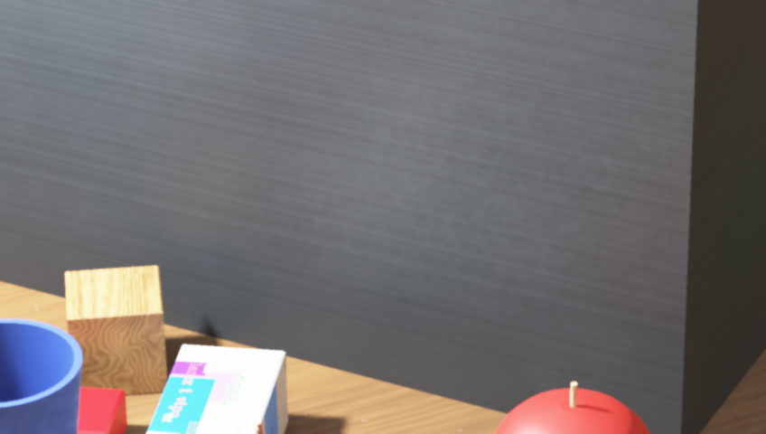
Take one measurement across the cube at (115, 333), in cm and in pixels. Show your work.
True span ≈ 5.4 cm
Endpoints: (111, 268), (120, 389)
Apparent span = √((120 − 111)² + (389 − 268)²) = 121 px
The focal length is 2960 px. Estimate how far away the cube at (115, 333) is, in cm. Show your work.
Distance from the camera = focal length × true span / apparent span = 2960 × 5.4 / 121 = 132.1 cm
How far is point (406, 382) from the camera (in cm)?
128.9
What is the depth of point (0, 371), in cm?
118.2
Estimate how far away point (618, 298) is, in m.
1.22
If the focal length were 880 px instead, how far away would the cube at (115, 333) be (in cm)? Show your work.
Distance from the camera = focal length × true span / apparent span = 880 × 5.4 / 121 = 39.3 cm
